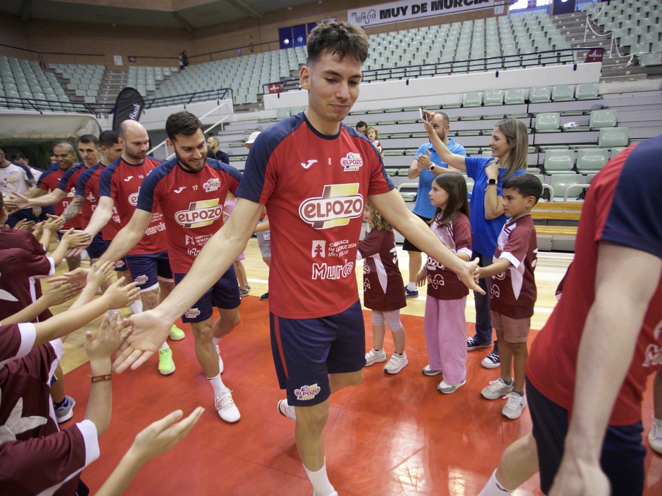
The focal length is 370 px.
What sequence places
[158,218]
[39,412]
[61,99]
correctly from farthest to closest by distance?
[61,99] > [158,218] > [39,412]

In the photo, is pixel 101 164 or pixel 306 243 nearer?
pixel 306 243

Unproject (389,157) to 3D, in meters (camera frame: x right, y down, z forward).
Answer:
(1.55, -2.39, 9.67)

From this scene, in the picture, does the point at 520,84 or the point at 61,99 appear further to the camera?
the point at 61,99

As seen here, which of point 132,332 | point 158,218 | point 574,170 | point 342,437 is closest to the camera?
point 132,332

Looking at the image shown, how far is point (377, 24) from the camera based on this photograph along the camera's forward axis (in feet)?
54.7

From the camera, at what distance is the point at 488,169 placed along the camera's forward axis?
2735mm

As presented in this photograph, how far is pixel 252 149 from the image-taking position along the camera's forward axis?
1.50m

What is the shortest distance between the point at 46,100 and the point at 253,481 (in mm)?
14332

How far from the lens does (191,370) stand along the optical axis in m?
3.33

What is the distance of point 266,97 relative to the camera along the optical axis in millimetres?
13365

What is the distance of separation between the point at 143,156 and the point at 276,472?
275 centimetres

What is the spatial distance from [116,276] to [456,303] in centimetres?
445

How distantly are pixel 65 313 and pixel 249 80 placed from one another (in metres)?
17.1

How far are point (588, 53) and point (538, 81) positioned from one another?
1.81m

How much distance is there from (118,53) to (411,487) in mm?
23130

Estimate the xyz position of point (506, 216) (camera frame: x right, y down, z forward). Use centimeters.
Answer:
(140, -25, 288)

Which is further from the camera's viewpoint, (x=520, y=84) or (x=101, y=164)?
(x=520, y=84)

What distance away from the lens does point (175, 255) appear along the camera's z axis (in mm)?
2709

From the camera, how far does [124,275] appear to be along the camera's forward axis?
4.04 m

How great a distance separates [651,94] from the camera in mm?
9137

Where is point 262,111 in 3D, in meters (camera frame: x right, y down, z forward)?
(-2.55, -5.12, 13.80)

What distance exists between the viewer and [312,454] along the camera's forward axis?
1722 millimetres
